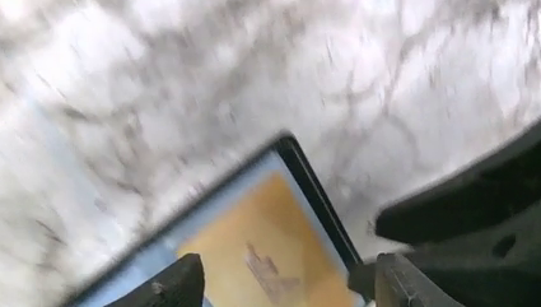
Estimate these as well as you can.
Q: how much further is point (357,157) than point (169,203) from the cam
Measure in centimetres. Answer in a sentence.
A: Relative to point (169,203), point (357,157) is further back by 4 cm.
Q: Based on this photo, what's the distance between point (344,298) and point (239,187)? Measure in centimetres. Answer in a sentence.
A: Measured point to point, point (344,298) and point (239,187) are 8 cm apart.
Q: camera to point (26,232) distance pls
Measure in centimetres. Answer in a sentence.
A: The z-distance from the camera to point (26,232) is 20 cm.
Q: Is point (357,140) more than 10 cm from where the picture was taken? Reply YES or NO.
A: YES
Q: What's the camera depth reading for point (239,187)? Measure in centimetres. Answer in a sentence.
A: The z-distance from the camera to point (239,187) is 23 cm.
